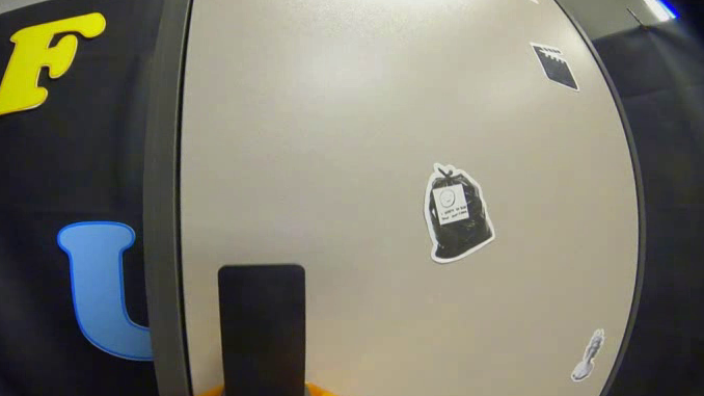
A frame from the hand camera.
Quick sanity check: pixel (191, 261) more than 320 millimeters out from the camera? True or false? False
Quick sanity check: the flat black handle at (262, 343) more than 73 millimeters out from the camera? True or false? True
Quick sanity check: the black bag-shaped sticker at (458, 213) more than 400 millimeters out from the camera? True or false? False
